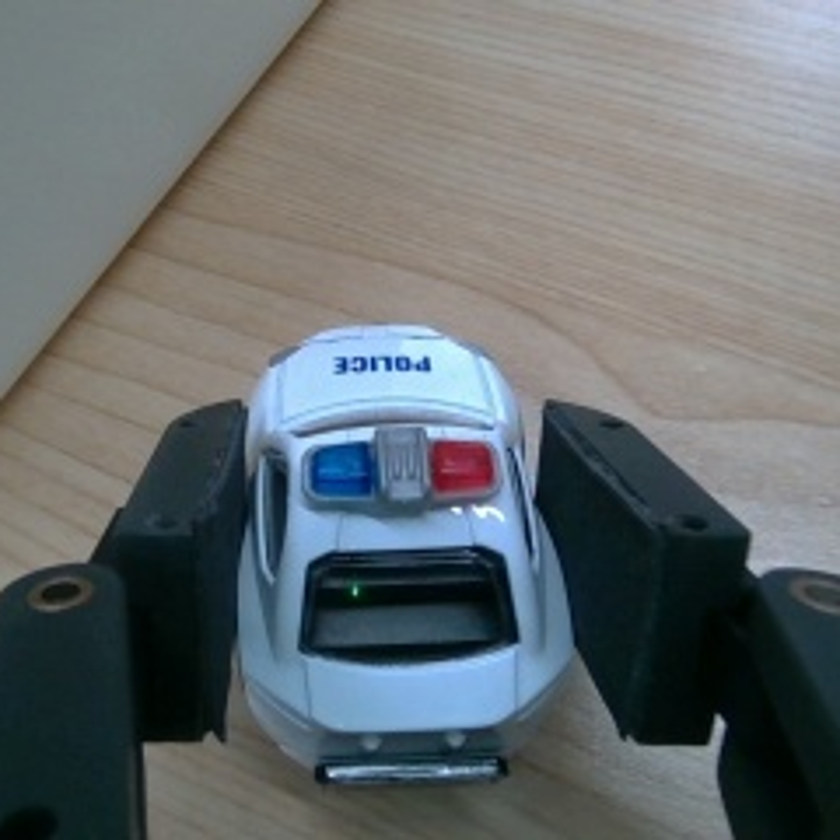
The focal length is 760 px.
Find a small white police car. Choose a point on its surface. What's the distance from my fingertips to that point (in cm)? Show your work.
Where the fingertips would meet: at (387, 477), depth ≈ 11.2 cm
Small white police car: at (404, 621), depth ≈ 7.8 cm
Ahead = object depth - fingertip depth = 7.8 - 11.2 = -3.4 cm
Right of the fingertips ≈ -0.1 cm
Down from the fingertips ≈ 1.2 cm
Straight-line distance = √(ahead² + right² + down²) = √((-3.4)² + (-0.1)² + 1.2²) = 3.6 cm
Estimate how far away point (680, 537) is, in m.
0.068
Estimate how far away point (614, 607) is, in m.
0.077
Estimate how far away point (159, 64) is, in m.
0.137
